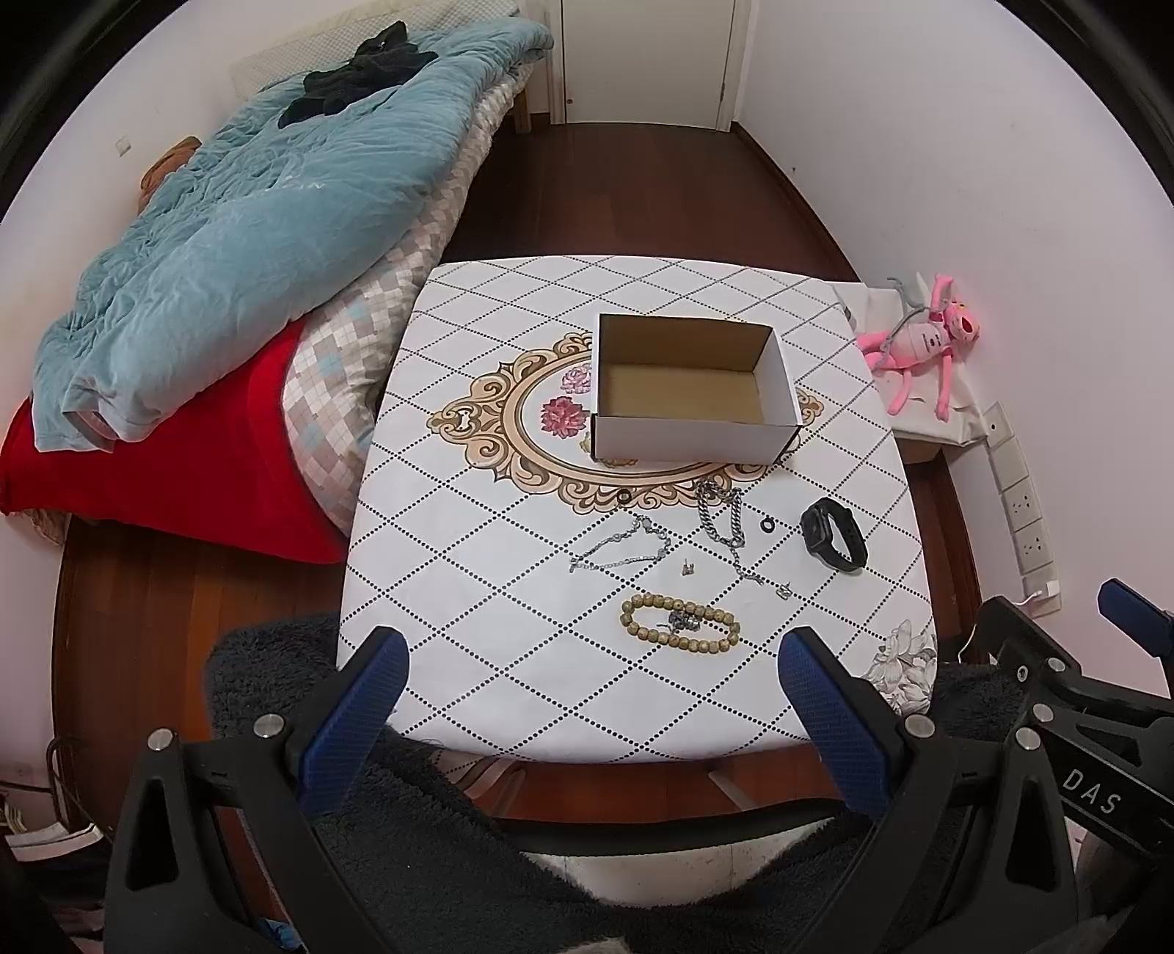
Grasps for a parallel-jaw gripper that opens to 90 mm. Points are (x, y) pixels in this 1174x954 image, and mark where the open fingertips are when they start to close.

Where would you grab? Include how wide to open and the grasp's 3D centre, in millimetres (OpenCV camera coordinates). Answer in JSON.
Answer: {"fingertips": [[751, 389], [801, 398]], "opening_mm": 53, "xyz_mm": [178, -100, 397]}

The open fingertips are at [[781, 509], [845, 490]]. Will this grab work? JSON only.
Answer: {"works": false, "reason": "slips"}

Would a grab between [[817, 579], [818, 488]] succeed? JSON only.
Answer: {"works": true}

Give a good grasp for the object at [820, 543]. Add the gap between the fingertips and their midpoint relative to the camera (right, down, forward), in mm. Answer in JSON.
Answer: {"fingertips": [[799, 551], [862, 526]], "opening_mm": 80, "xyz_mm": [223, 36, 374]}

